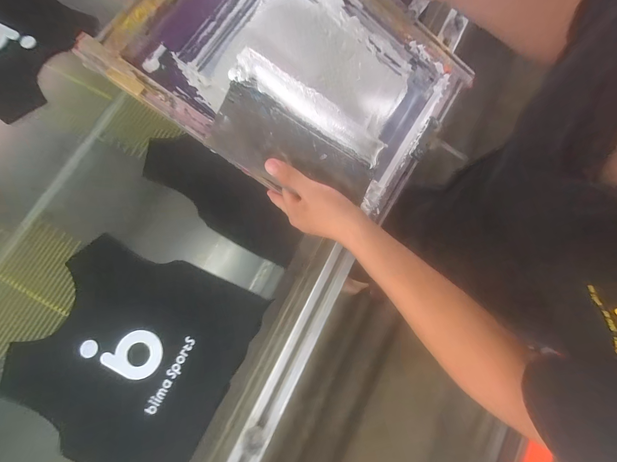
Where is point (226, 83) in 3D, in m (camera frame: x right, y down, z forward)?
(-0.127, -0.228, 0.414)

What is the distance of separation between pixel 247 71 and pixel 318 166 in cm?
13.9

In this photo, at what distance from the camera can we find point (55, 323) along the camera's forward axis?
54.5cm

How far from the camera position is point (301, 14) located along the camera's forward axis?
455 millimetres

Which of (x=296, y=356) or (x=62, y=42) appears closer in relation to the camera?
(x=296, y=356)

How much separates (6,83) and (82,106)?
20.7 centimetres

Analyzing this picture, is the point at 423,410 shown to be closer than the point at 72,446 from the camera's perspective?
No

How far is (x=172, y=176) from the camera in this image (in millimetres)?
590

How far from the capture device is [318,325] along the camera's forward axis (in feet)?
1.78

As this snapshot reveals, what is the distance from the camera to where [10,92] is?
694mm

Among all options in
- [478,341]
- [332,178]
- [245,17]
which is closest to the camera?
[478,341]

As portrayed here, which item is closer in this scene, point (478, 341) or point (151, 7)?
point (478, 341)

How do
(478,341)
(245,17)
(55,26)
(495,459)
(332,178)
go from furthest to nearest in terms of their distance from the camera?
(495,459) → (55,26) → (245,17) → (332,178) → (478,341)

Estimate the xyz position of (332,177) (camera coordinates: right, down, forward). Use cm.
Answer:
(3.3, -7.3, 36.6)

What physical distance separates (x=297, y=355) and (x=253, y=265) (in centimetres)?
20.3

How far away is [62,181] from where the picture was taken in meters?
0.60

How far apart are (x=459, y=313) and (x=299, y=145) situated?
26.5cm

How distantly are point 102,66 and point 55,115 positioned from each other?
1.475 feet

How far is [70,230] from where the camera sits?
590 mm

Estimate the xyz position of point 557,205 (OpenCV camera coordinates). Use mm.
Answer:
(251, -25, 271)

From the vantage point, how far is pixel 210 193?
60.7 cm

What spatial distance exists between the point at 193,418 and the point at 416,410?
1.11 metres

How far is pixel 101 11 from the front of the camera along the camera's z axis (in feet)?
2.42
